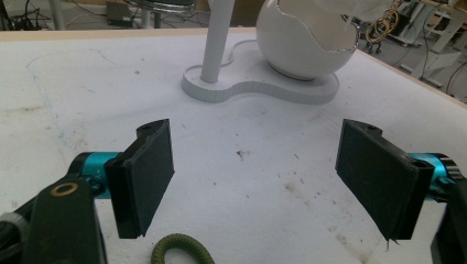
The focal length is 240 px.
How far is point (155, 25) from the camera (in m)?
1.135
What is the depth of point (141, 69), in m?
0.278
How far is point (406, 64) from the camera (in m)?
3.106
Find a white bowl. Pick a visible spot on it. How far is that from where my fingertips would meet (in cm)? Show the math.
Where the fingertips would meet: pixel (254, 147), depth ≈ 11.4 cm
White bowl: pixel (306, 37), depth ≈ 26.7 cm
Forward = object depth − fingertip depth = 26.7 − 11.4 = 15.3 cm
Right of the fingertips ≈ 7.2 cm
Down from the fingertips ≈ -11.3 cm
Total distance = √(forward² + right² + down²) = √(15.3² + 7.2² + (-11.3)²) = 20.3 cm
